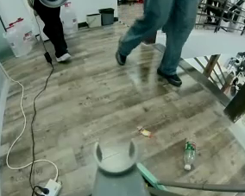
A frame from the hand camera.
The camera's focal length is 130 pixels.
Query: How far is point (147, 43) away from point (140, 159) in m?
Result: Approximately 1.57 meters.
Query: Okay, point (140, 159) versus point (147, 43): which one's closer to the camera?
Result: point (140, 159)
Query: Camera-to-point (192, 162) range in m?
Result: It's about 0.68 meters away.
Query: What depth does the camera see point (202, 177) at in m?
Result: 0.61 meters from the camera.
